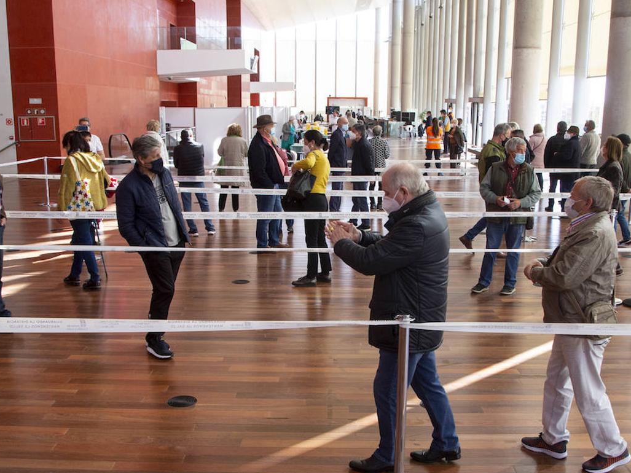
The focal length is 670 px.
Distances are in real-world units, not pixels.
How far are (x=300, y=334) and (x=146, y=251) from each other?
149 centimetres

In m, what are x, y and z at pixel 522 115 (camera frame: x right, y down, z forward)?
(6.20, -3.64, 20.26)

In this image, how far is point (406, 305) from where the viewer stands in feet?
10.6

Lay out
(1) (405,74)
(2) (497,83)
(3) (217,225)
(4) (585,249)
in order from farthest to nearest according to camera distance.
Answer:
(1) (405,74), (2) (497,83), (3) (217,225), (4) (585,249)

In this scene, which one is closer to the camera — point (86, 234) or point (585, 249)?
point (585, 249)

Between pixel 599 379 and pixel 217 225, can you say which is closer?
pixel 599 379

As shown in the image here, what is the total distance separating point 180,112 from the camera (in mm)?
25212

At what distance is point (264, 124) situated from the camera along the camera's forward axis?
783cm

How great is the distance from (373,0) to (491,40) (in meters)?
28.8

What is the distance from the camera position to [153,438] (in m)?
3.78

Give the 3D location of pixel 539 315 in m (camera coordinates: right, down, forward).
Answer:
(2.06, 0.73, 6.22)

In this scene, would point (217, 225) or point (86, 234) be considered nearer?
point (86, 234)

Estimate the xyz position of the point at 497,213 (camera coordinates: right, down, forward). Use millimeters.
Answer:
(1824, -231, 6780)

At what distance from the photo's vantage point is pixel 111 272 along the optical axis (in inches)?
302

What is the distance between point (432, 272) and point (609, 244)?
922 mm

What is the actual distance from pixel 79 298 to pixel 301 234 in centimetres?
418

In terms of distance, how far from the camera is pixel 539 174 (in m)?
15.9

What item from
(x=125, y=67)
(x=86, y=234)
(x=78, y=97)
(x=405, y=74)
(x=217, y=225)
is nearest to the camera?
(x=86, y=234)

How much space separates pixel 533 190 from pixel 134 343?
4.17 metres

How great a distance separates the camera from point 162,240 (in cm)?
491

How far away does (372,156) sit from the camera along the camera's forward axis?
10.9m

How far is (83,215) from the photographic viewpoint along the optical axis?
6.59m

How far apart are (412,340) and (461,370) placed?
1806 millimetres
